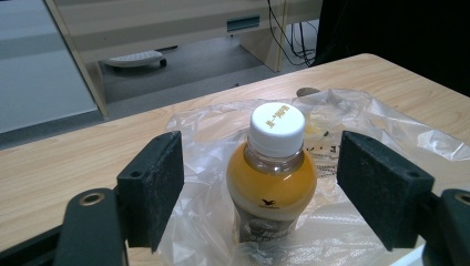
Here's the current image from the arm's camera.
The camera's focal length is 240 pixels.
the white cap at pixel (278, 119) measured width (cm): 2.8
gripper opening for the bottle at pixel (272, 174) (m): 0.055
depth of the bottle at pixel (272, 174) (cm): 13.8
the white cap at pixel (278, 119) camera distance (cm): 13.0
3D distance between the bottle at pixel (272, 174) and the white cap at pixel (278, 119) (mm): 32
